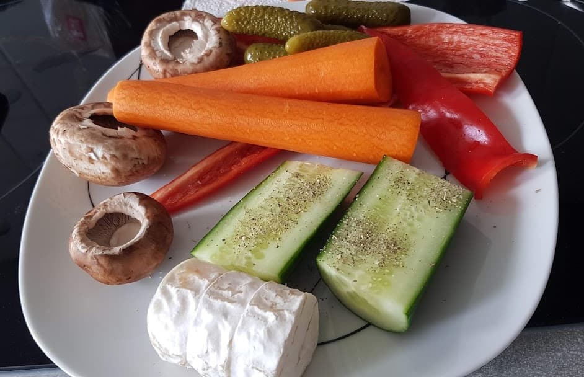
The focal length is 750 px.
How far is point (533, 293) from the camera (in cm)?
29.6
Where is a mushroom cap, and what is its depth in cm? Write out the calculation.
Location: (106, 146)
Edge pixels: (50, 129), (162, 164)
Apparent size = sqrt((162 - 50)**2 + (164 - 129)**2) = 117 px
True size ~ 5.5 cm
Distance from the camera = focal length * true size / apparent size = 750 * 5.5 / 117 = 35.3 cm
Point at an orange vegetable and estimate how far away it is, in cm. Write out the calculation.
Location: (271, 119)
Edge pixels: (113, 100), (415, 139)
Apparent size = sqrt((415 - 113)**2 + (139 - 100)**2) = 305 px
True size ~ 14.6 cm
Distance from the camera = focal length * true size / apparent size = 750 * 14.6 / 305 = 35.9 cm
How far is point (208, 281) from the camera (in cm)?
29.5
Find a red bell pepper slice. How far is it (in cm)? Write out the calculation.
Location: (450, 121)
Edge pixels: (366, 28), (496, 173)
Apparent size = sqrt((496 - 366)**2 + (173 - 28)**2) = 195 px
True size ~ 9.1 cm
Distance from the camera = focal length * true size / apparent size = 750 * 9.1 / 195 = 35.0 cm
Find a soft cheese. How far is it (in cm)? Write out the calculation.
Location: (178, 307)
Edge pixels: (160, 356), (196, 263)
Apparent size = sqrt((196 - 160)**2 + (356 - 263)**2) = 100 px
True size ~ 3.9 cm
Distance from the camera = focal length * true size / apparent size = 750 * 3.9 / 100 = 29.2 cm
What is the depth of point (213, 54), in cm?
39.3
